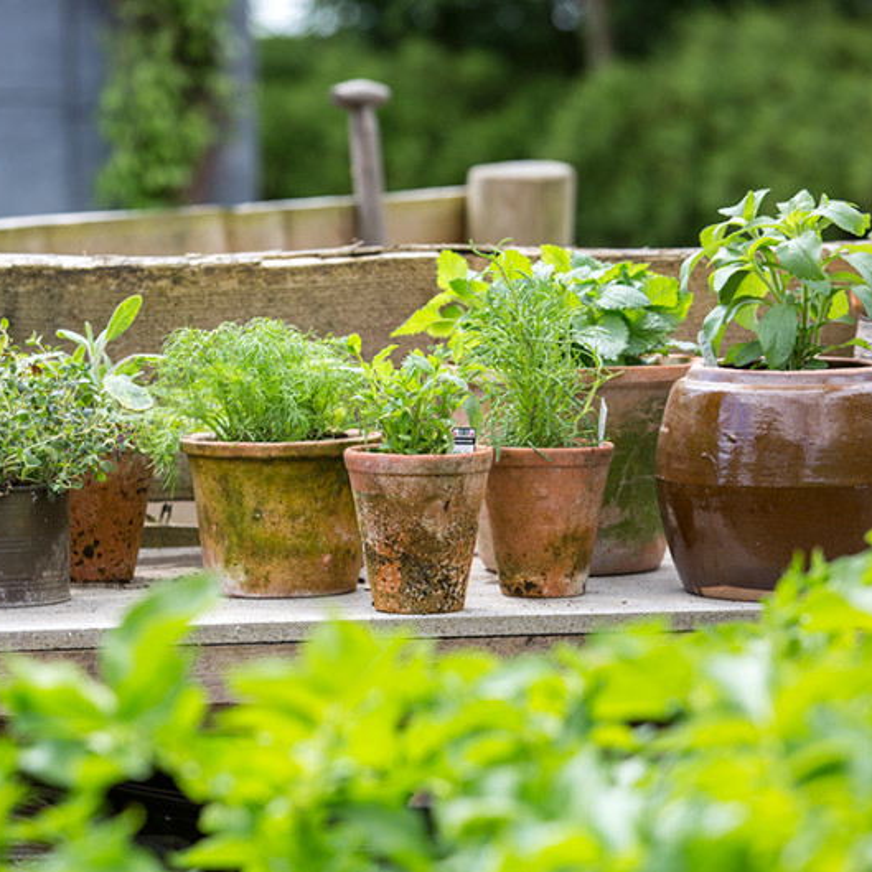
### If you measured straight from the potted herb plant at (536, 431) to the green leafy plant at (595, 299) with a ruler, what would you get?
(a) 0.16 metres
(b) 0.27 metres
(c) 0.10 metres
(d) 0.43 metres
a

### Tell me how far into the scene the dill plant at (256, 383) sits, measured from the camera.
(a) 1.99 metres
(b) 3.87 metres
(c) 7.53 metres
a

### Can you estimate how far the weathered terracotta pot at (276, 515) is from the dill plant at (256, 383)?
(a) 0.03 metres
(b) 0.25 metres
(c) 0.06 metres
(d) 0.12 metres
d

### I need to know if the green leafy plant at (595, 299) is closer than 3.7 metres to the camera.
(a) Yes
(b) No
a

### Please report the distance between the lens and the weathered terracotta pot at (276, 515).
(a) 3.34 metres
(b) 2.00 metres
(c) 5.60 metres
b

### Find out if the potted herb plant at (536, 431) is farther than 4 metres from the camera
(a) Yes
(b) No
b

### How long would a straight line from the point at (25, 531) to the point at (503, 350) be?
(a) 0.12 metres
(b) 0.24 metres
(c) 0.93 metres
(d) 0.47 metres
d

